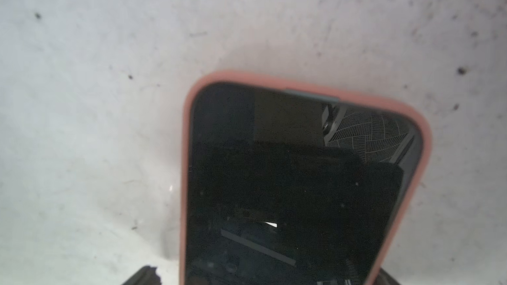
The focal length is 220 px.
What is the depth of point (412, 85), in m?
0.064
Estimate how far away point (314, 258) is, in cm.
8.5
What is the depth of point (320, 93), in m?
0.067
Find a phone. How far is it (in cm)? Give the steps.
Location: (290, 190)
Edge pixels: (180, 198), (409, 203)
Apparent size = sqrt((409 - 180)**2 + (203 - 198)**2) = 229 px
True size ~ 8.2 cm
Distance = focal length * true size / apparent size = 220 * 8.2 / 229 = 7.9 cm
